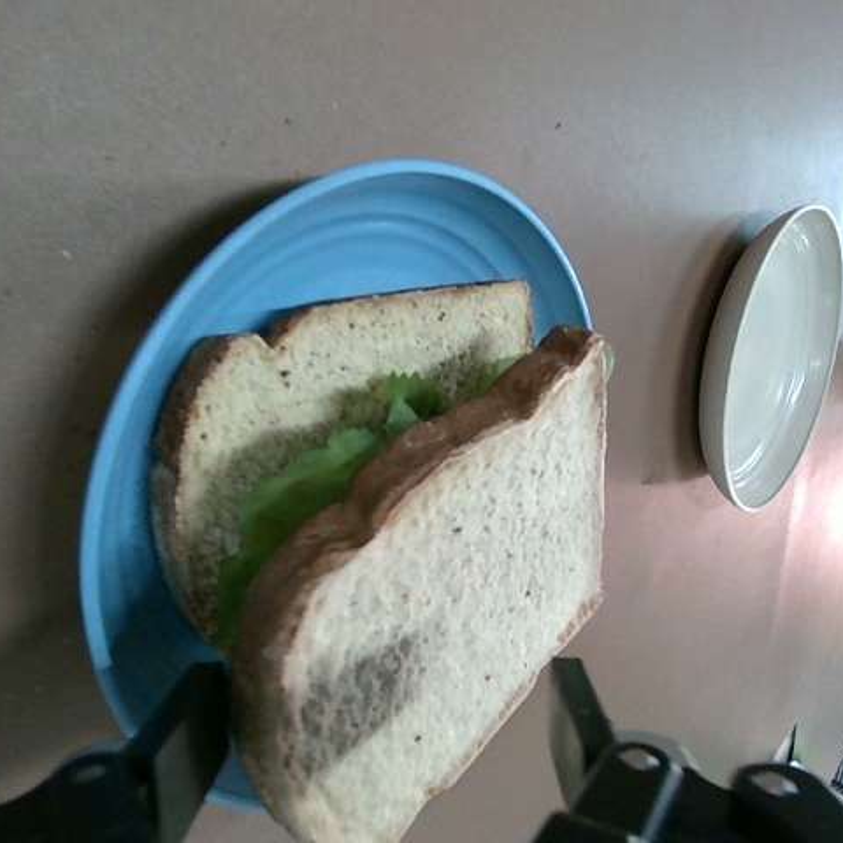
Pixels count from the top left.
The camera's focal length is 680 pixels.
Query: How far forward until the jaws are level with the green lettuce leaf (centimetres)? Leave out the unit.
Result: 1.0
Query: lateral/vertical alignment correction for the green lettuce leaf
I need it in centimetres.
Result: left by 2.1; up by 4.3
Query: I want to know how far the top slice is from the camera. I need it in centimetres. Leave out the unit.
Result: 16.8
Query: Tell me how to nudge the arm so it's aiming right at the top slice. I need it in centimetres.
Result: right by 0.9; up by 1.6
